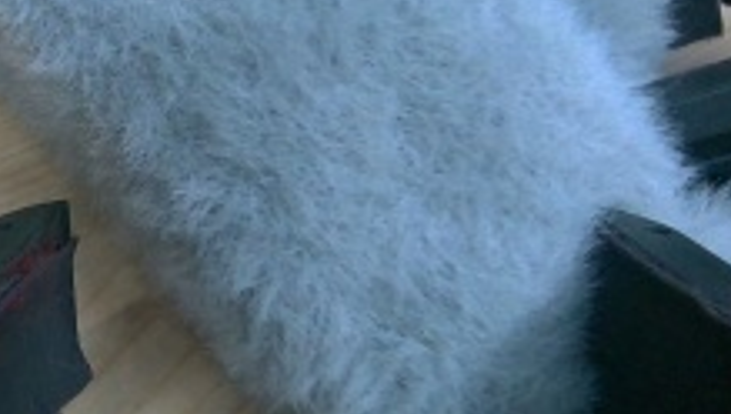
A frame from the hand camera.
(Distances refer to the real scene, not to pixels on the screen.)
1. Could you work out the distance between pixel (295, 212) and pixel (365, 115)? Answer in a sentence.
From pixel (295, 212) to pixel (365, 115) it is 0.6 in.
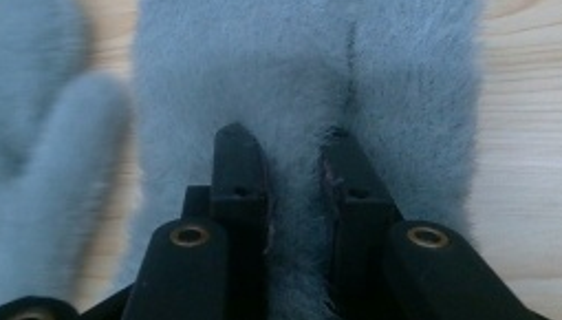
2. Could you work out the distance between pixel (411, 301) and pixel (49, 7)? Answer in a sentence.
From pixel (411, 301) to pixel (49, 7) it is 7.6 in.
